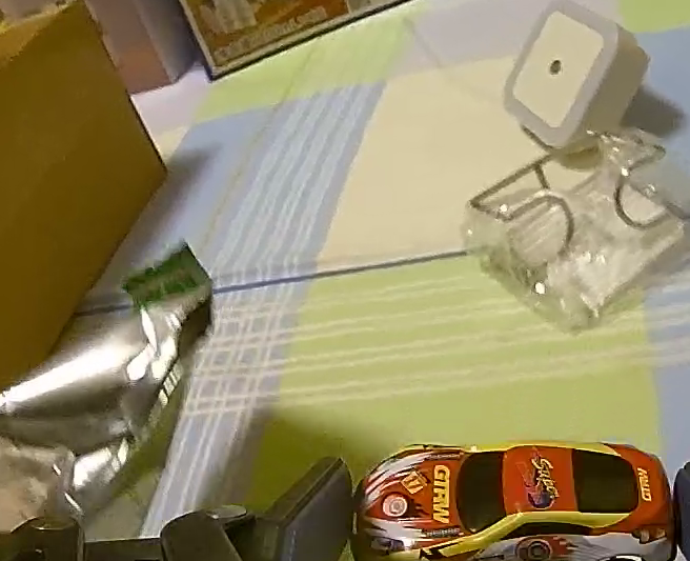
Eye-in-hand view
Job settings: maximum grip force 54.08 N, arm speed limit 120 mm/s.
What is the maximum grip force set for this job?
The maximum grip force is 54.08 N.

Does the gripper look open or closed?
It looks open

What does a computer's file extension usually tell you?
The type of file

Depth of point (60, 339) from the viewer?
16.0 inches.

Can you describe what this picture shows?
A red and yellow toy car, a silver foil bag, a clear plastic packet, a white block-shaped object and a brown box are on a checked cloth in pastel colours, with dark gripper parts at the bottom edge.

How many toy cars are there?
One toy car

